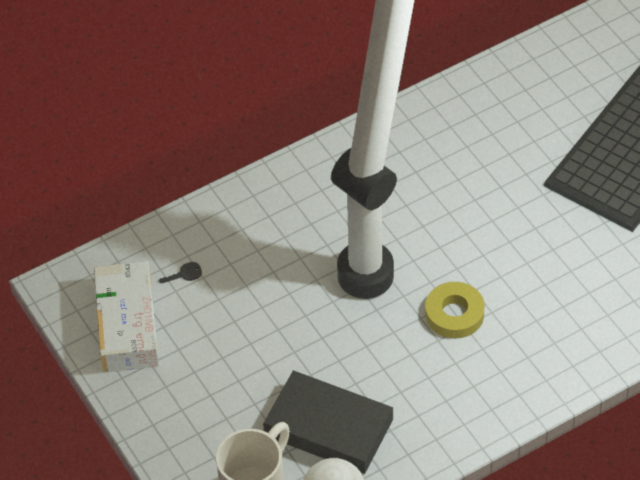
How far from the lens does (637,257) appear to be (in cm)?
289.9

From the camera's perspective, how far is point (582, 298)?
2.864m

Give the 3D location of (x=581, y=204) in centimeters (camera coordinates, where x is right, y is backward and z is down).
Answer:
(32.8, -294.4, -4.5)

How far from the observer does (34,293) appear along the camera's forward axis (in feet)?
9.484

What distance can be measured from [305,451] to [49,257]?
4.058 feet

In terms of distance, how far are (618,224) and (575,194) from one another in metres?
0.066

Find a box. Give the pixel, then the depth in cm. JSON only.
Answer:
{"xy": [330, 420], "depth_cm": 273.4}

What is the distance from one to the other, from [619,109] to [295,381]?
1.934 ft

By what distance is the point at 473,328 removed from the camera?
2.828m

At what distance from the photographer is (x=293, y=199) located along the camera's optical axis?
296.8 centimetres

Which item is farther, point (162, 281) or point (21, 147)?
point (21, 147)

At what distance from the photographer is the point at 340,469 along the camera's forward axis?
8.672 ft

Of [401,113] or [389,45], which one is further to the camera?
[401,113]

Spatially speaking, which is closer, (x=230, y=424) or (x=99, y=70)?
(x=230, y=424)

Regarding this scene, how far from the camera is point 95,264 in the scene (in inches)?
114.76

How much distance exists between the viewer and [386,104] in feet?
8.619

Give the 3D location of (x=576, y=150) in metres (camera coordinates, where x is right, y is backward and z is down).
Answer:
(0.327, -2.985, -0.114)

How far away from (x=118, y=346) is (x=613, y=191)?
0.653 meters
